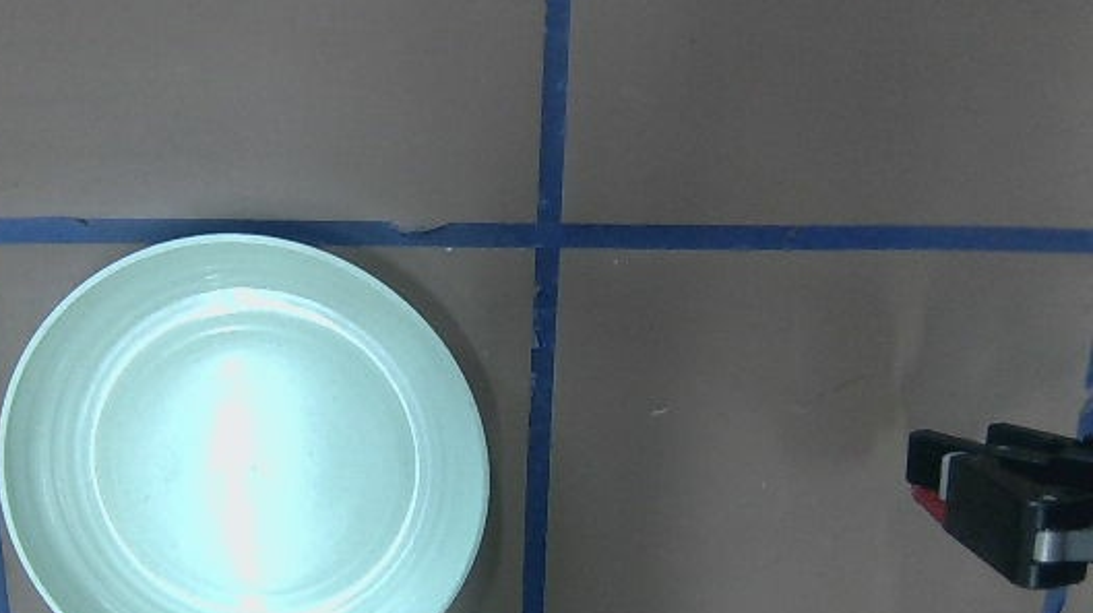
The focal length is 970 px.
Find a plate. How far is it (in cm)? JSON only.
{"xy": [240, 446], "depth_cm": 40.9}
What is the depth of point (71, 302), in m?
0.37
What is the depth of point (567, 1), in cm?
37.3
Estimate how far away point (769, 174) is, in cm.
39.1
